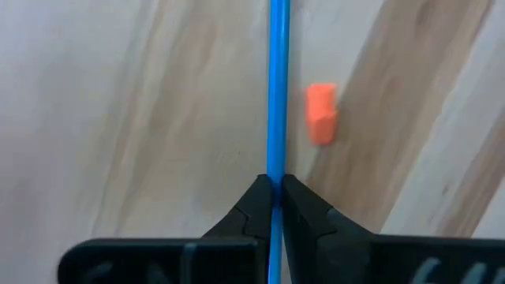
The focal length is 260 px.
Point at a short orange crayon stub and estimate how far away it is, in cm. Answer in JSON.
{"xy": [321, 111], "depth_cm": 10.8}
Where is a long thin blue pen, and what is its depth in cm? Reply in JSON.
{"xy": [279, 132], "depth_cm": 10.4}
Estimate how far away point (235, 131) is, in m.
0.108
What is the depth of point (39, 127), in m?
0.103
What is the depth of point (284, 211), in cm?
8.7
